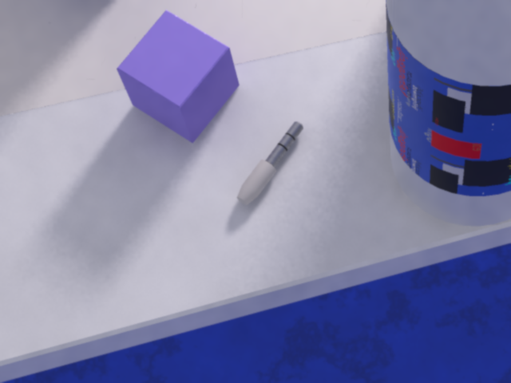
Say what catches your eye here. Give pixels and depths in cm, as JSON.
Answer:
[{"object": "plug", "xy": [267, 166], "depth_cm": 65.9}]

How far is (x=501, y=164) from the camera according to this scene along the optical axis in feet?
1.881

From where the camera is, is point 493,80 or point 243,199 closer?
point 493,80

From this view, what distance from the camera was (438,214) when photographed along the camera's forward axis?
64.1 centimetres

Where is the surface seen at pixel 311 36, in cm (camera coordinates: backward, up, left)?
(-70.0, 8.9, -3.2)

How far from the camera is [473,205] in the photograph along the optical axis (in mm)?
618

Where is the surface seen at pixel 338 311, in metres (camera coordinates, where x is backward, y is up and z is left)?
(-1.550, -0.152, -0.105)

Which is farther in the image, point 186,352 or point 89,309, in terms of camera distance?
point 186,352

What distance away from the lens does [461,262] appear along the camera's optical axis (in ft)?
5.109

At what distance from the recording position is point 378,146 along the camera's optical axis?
0.668 meters

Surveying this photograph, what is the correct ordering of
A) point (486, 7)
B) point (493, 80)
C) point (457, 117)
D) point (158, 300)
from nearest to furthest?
point (486, 7) → point (493, 80) → point (457, 117) → point (158, 300)

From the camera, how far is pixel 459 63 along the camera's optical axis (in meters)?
0.491

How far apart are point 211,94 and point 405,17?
0.639 ft

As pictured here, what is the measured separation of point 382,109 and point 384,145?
22mm

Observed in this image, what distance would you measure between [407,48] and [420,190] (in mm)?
134

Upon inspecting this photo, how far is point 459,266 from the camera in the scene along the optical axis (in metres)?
1.556

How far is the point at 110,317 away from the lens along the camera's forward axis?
25.43 inches
